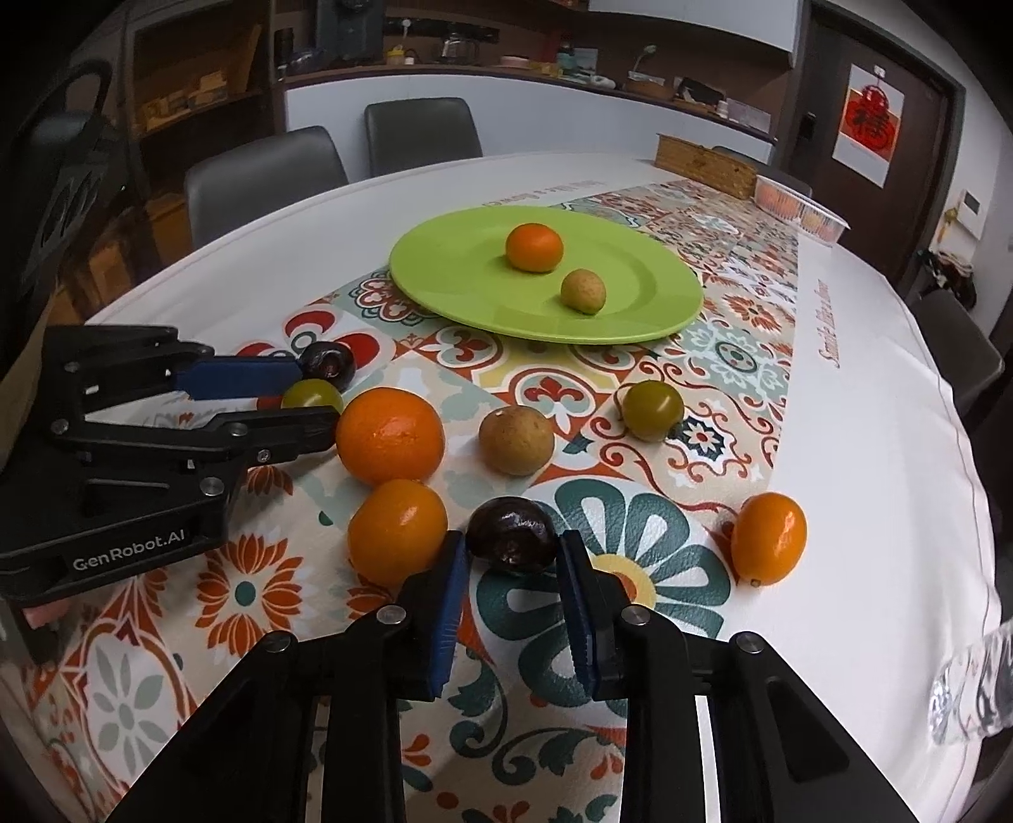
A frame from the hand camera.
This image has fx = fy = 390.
**Question:** For someone facing the camera, would it be right to tell them the dark brown fruit seen at x=511, y=534 is on their left compared to the small orange seen at x=770, y=539?
**Answer:** No.

**Question:** Wedging a spacer between the small orange seen at x=770, y=539 and the dark brown fruit seen at x=511, y=534, should it be placed just right or left of the dark brown fruit seen at x=511, y=534 in the image?
**Answer:** Right.

